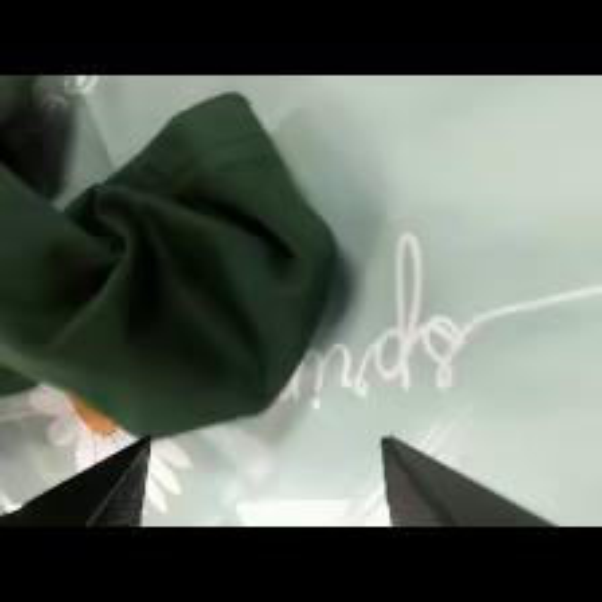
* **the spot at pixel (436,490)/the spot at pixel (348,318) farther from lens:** spot at pixel (348,318)
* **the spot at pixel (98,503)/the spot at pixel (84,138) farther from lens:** spot at pixel (84,138)
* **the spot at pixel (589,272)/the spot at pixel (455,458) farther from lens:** spot at pixel (455,458)
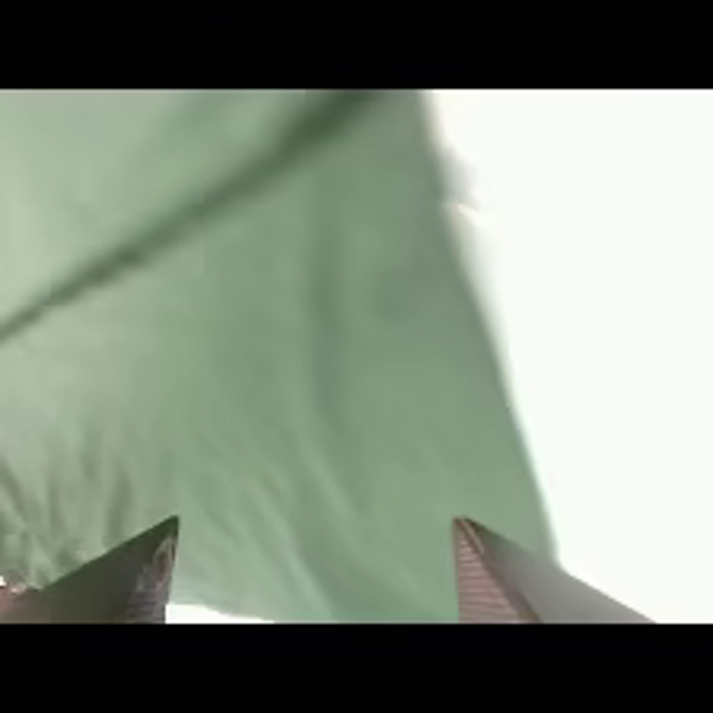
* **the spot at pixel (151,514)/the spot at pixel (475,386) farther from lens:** spot at pixel (151,514)
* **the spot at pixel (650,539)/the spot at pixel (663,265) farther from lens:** spot at pixel (650,539)
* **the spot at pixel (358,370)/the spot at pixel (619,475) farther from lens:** spot at pixel (358,370)
